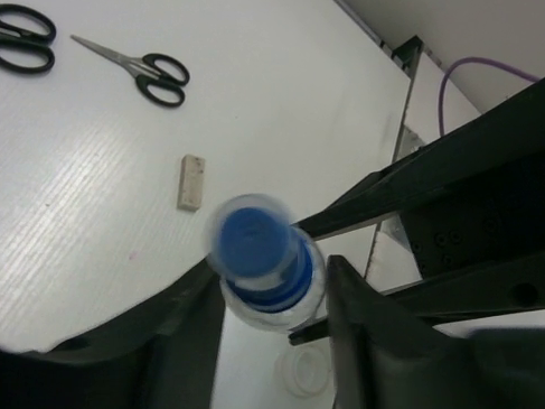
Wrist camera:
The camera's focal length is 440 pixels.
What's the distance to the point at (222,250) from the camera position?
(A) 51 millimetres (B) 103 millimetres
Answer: B
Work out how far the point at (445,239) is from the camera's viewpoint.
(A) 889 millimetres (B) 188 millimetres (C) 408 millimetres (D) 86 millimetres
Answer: B
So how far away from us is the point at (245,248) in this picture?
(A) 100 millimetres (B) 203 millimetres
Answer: A
